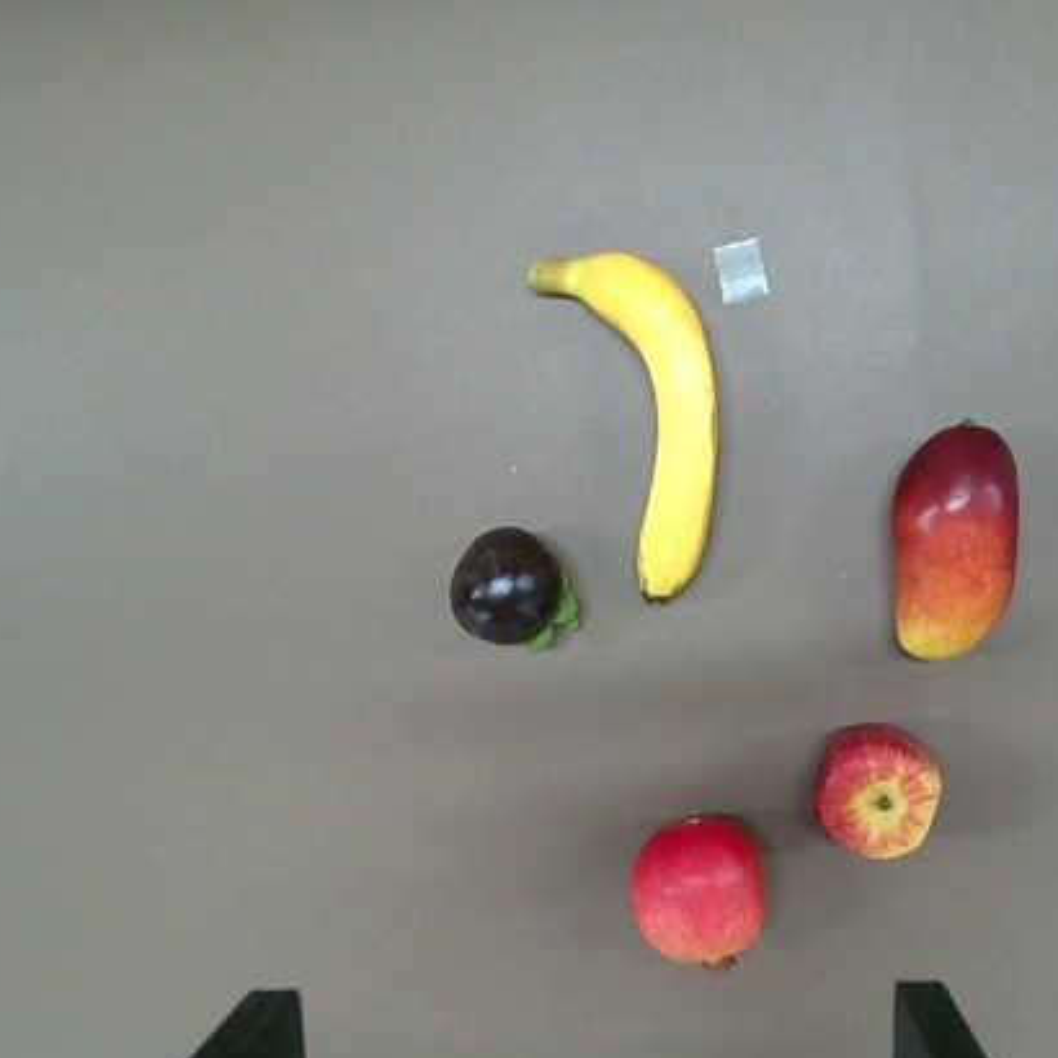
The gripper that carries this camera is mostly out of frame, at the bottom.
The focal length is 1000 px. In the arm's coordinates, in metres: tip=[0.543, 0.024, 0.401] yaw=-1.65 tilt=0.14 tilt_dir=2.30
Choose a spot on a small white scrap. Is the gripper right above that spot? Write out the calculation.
Small white scrap: at (744, 269)
Spot straight below the gripper: (721, 603)
Gap right in the picture ≈ 0.015 m
Gap up in the picture ≈ 0.180 m
Picture right, in the arm's axes = (cos(yaw), sin(yaw)) = (cos(-1.65), sin(-1.65)) = (-0.079, -0.997)
Picture up, in the arm's axes = (-sin(yaw), cos(yaw)) = (0.997, -0.079)
Move = gap right * picture right + gap up * picture up = 0.015 * (-0.079, -0.997) + 0.180 * (0.997, -0.079) = (0.178, -0.029) m
Target = tip + move = (0.543, 0.024) + (0.178, -0.029) = (0.721, -0.005) m
Length of the move = sqrt(0.178^2 + (-0.029)^2) = 0.180 m
Lined up (within 0.02 m)? 0.180 >= 0.02, so no
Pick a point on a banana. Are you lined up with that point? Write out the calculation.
Banana: at (677, 411)
Spot straight below the gripper: (721, 603)
Gap right in the picture ≈ -0.019 m
Gap up in the picture ≈ 0.106 m
Picture right, in the arm's axes = (cos(yaw), sin(yaw)) = (cos(-1.65), sin(-1.65)) = (-0.079, -0.997)
Picture up, in the arm's axes = (-sin(yaw), cos(yaw)) = (0.997, -0.079)
Move = gap right * picture right + gap up * picture up = -0.019 * (-0.079, -0.997) + 0.106 * (0.997, -0.079) = (0.107, 0.011) m
Target = tip + move = (0.543, 0.024) + (0.107, 0.011) = (0.650, 0.035) m
Length of the move = sqrt(0.107^2 + 0.011^2) = 0.108 m
Lined up (within 0.02 m)? 0.108 >= 0.02, so no
